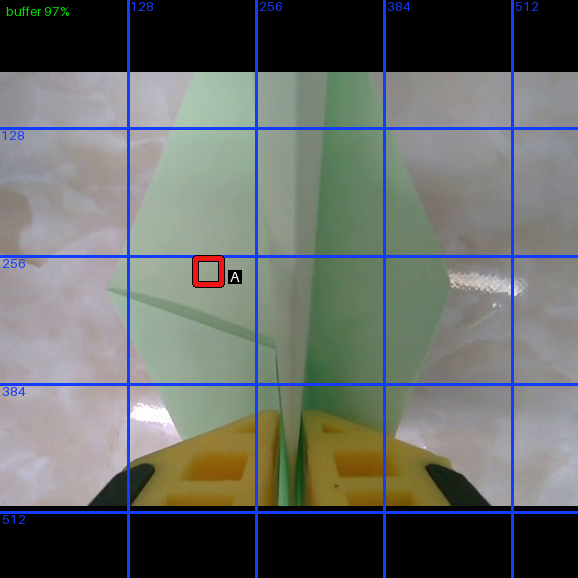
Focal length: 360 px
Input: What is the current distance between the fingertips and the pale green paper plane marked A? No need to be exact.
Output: 55 mm
